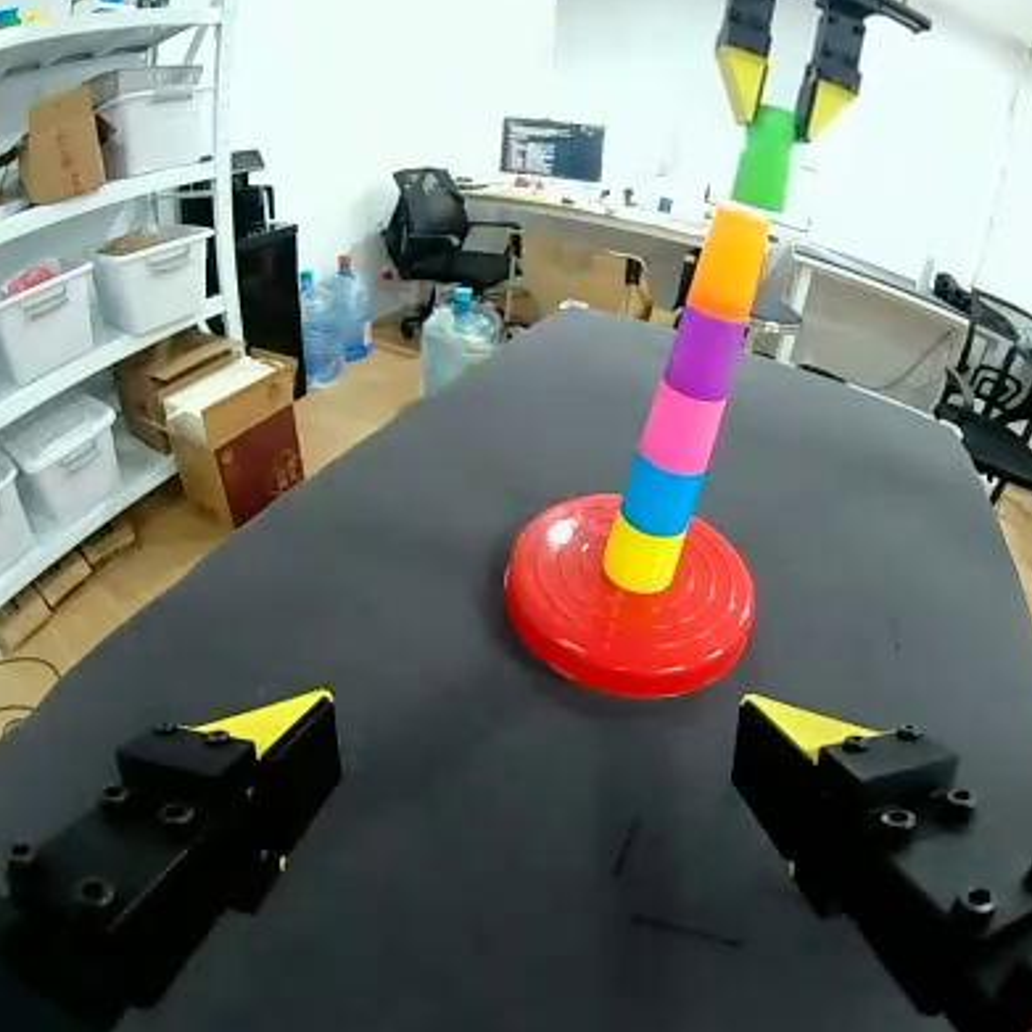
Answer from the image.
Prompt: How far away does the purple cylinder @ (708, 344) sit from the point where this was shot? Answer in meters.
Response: 0.267 meters.

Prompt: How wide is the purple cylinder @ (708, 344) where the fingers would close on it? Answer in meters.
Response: 0.035 meters.

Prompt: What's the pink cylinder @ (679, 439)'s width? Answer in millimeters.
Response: 39 millimeters.

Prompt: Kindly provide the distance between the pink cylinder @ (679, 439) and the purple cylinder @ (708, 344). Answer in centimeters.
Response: 5.5 centimeters.

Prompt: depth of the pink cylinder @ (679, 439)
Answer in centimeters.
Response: 29.5 centimeters.

